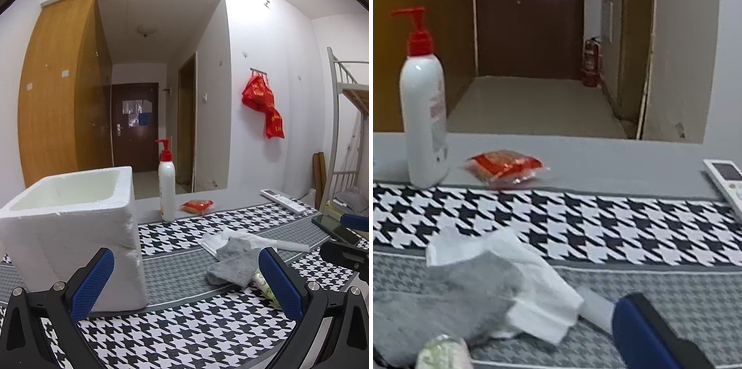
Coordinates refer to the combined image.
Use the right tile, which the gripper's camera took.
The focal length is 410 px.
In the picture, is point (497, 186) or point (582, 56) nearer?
point (497, 186)

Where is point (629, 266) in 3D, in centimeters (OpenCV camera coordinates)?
(6.6, 7.1, 35.1)

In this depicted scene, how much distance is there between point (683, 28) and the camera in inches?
60.89

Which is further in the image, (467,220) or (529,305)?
(467,220)

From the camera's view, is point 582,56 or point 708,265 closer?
point 708,265

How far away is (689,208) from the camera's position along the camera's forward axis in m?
0.44

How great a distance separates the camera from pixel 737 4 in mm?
1175

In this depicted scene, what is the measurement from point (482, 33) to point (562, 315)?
3.79 m

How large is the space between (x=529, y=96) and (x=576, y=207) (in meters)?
3.00

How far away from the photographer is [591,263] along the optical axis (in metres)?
0.35

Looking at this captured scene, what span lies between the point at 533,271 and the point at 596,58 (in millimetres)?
3555

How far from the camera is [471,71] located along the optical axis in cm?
353.3

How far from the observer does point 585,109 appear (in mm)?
3098

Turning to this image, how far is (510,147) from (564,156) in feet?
0.25

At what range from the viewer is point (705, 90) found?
1363 millimetres

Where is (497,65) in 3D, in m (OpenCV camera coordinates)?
(-0.552, -1.157, 3.816)

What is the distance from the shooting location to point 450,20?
2.68 metres
